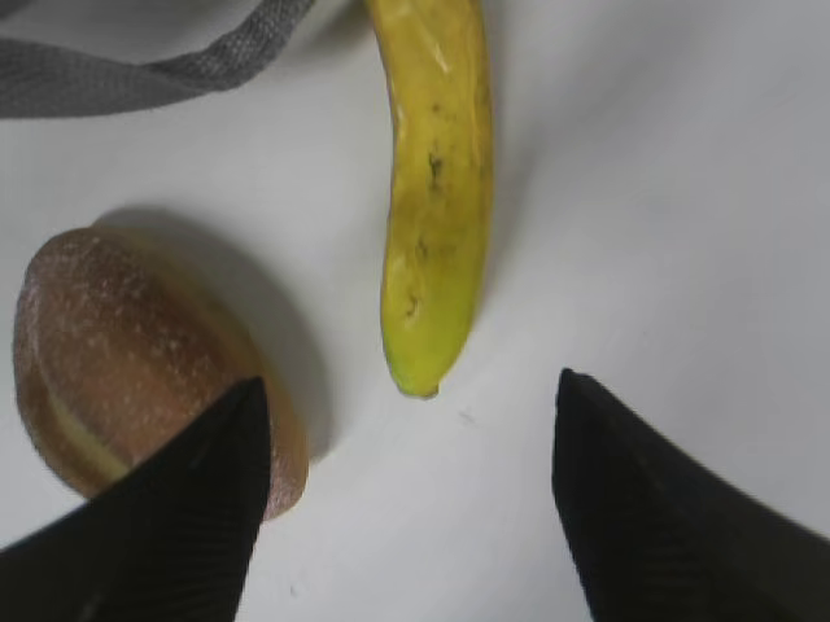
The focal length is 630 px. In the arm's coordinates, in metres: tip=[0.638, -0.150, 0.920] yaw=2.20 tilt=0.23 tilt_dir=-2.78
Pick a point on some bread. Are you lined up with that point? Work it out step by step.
Bread: at (118, 351)
Going straight down, the gripper lands at: (389, 306)
Offset right in the image ~ -0.079 m
Offset up in the image ~ -0.007 m
Image right, in the arm's axes = (cos(yaw), sin(yaw)) = (cos(2.20), sin(2.20)) = (-0.589, 0.808)
Image up, in the arm's axes = (-sin(yaw), cos(yaw)) = (-0.808, -0.589)
Move = offset right * image right + offset up * image up = -0.079 * (-0.589, 0.808) + (-0.007) * (-0.808, -0.589) = (0.052, -0.060) m
New position = tip + move = (0.638, -0.150) + (0.052, -0.060) = (0.690, -0.210) m
Distance to move = sqrt(0.052**2 + (-0.060)**2) = 0.079 m
Lined up (within 0.02 m)? 0.079 >= 0.02, so no
